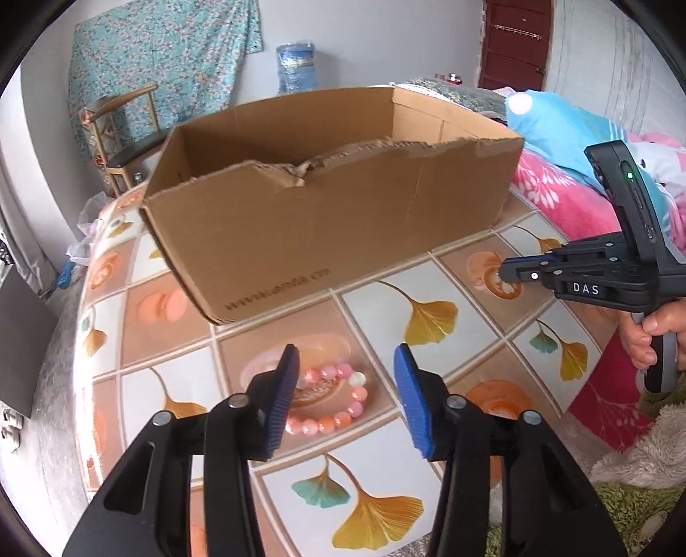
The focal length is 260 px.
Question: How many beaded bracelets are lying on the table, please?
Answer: One

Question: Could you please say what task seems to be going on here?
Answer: Picking up the beaded bracelet

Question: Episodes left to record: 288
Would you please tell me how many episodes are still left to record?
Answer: 288 episodes

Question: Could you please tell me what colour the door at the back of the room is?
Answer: Dark red

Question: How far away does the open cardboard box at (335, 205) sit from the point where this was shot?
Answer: Estimated at 14.6 centimeters.

